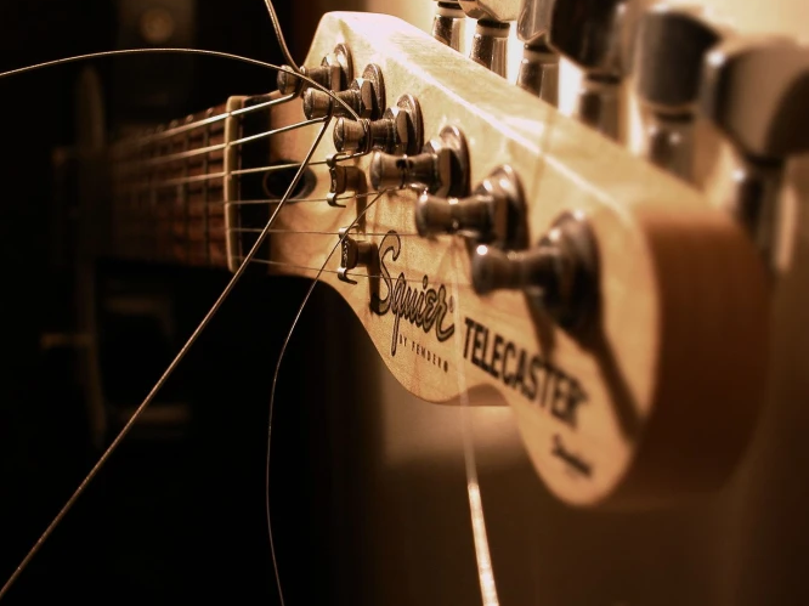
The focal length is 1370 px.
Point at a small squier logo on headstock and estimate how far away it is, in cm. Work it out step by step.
Pixel: (411, 298)
Edges: (379, 247), (441, 341)
Size in the image = √((441 − 379)² + (341 − 247)²) = 113 px
Actual size ≈ 2.4 cm
Distance = focal length × actual size / size in the image = 1370 × 2.4 / 113 = 29.1 cm
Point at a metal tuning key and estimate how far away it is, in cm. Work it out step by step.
Pixel: (671, 81)
Edges: (667, 168), (674, 7)
Size in the image = √((674 − 667)² + (168 − 7)²) = 161 px
Actual size ≈ 2.5 cm
Distance = focal length × actual size / size in the image = 1370 × 2.5 / 161 = 21.3 cm
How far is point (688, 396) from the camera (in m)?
0.201
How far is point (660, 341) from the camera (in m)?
0.198
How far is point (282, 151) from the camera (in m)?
0.376
